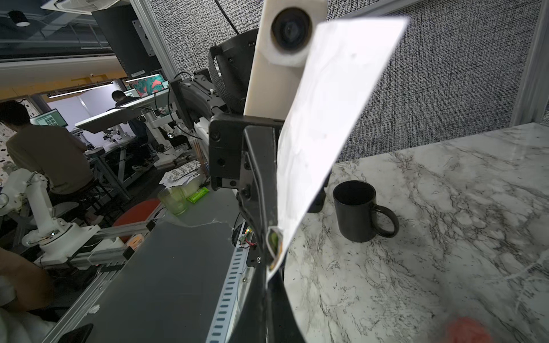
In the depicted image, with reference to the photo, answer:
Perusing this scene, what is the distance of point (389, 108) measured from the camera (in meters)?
0.669

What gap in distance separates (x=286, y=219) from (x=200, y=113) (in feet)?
1.239

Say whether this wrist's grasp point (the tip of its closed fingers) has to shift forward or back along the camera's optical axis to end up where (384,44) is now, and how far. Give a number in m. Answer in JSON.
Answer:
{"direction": "back", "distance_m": 0.054}

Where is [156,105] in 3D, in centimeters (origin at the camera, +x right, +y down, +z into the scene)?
(-48.1, -24.9, 83.4)

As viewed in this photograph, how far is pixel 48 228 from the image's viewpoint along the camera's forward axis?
70.4 centimetres

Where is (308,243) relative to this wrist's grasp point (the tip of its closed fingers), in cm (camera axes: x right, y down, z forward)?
(10.0, 12.5, 37.2)

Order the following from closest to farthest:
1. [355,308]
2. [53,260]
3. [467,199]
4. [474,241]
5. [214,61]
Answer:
1. [214,61]
2. [355,308]
3. [474,241]
4. [467,199]
5. [53,260]

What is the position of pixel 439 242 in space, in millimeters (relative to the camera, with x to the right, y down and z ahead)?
(336, 139, 373)

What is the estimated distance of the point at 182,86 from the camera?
0.427m

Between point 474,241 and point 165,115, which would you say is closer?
point 474,241

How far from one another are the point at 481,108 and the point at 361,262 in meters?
0.662

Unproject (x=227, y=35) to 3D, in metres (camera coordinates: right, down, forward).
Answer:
(-0.129, -0.398, 0.623)

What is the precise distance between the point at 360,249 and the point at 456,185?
0.296 metres

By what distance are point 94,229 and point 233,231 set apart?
2.186ft

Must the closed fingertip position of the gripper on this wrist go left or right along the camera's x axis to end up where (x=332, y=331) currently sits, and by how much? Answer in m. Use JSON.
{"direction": "right", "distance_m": 0.105}

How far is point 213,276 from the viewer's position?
47.4 centimetres

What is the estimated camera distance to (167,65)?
68.7 centimetres

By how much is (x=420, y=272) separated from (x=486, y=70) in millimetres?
632

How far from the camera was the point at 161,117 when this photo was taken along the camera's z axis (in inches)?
34.11

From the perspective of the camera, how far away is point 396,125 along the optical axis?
0.691 m

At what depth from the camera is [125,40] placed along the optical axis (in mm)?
734

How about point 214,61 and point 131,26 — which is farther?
point 131,26

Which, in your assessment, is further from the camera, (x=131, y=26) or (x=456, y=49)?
(x=131, y=26)

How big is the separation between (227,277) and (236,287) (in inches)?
1.54

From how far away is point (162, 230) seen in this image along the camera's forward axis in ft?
2.337

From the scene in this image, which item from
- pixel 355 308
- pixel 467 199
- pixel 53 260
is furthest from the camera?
pixel 53 260

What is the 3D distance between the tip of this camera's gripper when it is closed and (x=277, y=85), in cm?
10.0
